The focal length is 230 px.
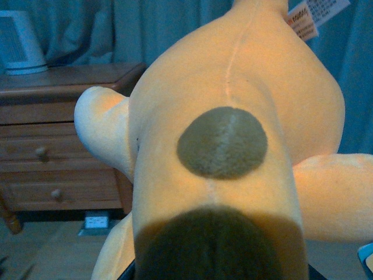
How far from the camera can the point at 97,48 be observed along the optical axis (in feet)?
2.684

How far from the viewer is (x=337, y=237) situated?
99 millimetres

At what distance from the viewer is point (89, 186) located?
74.2 centimetres

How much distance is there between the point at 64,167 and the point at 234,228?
0.756 m

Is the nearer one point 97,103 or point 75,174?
point 97,103

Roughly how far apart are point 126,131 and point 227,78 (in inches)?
2.34

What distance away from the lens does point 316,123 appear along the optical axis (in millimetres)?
103

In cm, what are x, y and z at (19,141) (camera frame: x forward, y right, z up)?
(66.4, -48.1, 0.3)

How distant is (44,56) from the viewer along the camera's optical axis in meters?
0.779

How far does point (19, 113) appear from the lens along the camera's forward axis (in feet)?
2.062

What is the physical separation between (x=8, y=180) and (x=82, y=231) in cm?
28.4

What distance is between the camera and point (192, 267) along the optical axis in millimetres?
50

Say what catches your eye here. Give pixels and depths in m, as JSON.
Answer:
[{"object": "orange-yellow plush toy", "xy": [232, 75], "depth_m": 0.078}]

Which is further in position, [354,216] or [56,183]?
[56,183]

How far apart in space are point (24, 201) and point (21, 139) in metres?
0.246

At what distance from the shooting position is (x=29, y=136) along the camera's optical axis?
25.85 inches

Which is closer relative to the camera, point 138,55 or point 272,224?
point 272,224

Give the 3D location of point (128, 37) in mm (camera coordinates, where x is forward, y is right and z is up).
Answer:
(804, -202, 366)
